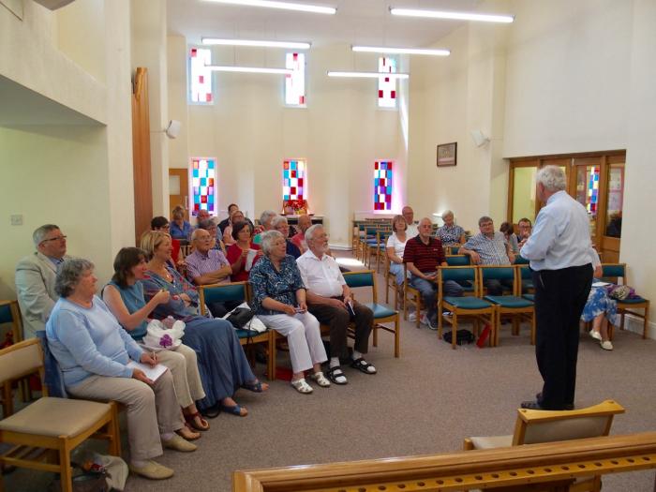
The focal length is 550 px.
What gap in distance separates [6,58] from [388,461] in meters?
2.53

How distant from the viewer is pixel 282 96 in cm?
1300

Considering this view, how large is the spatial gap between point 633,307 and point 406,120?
8163mm

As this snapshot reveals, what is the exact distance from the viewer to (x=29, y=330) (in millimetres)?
3688

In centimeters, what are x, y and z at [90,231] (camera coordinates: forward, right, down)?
(450, -196, -12)

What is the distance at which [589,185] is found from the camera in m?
7.14

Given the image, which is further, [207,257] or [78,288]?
[207,257]

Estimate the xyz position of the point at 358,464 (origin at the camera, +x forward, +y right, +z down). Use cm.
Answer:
(115, 6, 46)

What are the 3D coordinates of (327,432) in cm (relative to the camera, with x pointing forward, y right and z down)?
(336, 0, 115)

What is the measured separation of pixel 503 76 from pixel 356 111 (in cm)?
456

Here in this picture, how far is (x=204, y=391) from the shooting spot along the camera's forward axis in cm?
354

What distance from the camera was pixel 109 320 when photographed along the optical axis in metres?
2.96

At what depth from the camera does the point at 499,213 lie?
30.2 feet

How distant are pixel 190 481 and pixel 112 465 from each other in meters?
0.39

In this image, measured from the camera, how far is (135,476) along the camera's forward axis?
2.82 m

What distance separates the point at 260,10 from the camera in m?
9.94

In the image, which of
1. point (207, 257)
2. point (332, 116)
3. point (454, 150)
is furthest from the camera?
point (332, 116)

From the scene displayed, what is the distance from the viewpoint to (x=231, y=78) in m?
12.6

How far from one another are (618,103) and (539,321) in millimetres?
4353

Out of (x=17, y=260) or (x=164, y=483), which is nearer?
(x=164, y=483)

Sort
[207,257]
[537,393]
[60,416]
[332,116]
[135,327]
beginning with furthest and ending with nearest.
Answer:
[332,116] → [207,257] → [537,393] → [135,327] → [60,416]

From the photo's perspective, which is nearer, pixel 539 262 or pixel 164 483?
pixel 164 483

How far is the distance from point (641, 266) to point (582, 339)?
1.09m
